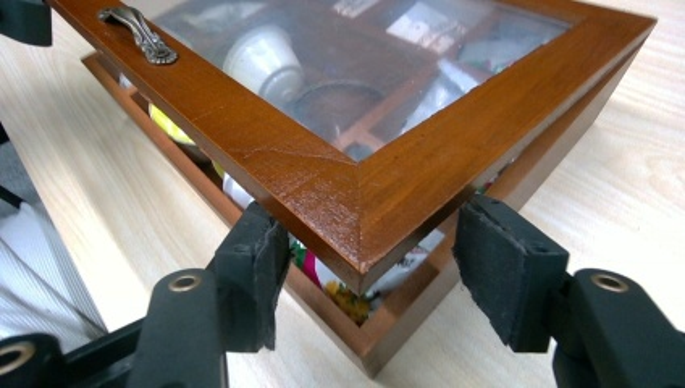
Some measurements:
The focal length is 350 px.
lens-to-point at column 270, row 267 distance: 7.6 centimetres
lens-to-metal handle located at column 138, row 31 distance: 15.8 centimetres
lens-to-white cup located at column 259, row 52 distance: 20.3 centimetres
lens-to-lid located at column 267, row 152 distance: 8.9 centimetres
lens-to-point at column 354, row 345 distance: 10.7 centimetres
